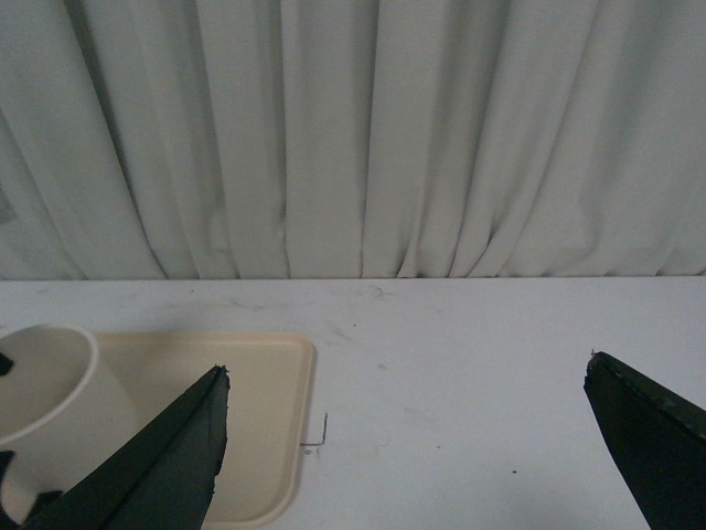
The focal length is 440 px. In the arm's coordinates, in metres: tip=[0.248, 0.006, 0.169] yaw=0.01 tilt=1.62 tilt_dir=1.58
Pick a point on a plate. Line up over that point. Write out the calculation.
Plate: at (266, 398)
Where the gripper would land: below the picture
Offset right in the picture ≈ -0.100 m
Offset up in the picture ≈ 0.251 m
Picture right, in the arm's axes = (cos(yaw), sin(yaw)) = (cos(0.01), sin(0.01)) = (1.000, 0.010)
Picture up, in the arm's axes = (-sin(yaw), cos(yaw)) = (-0.010, 1.000)
Move = offset right × picture right + offset up × picture up = -0.100 × (1.000, 0.010) + 0.251 × (-0.010, 1.000) = (-0.103, 0.250) m
Goal = tip + move = (0.248, 0.006) + (-0.103, 0.250) = (0.145, 0.256) m
Length of the move = √((-0.103)² + 0.250²) = 0.270 m
Lined up to begin with (within 0.02 m)? 0.270 ≥ 0.02, so no
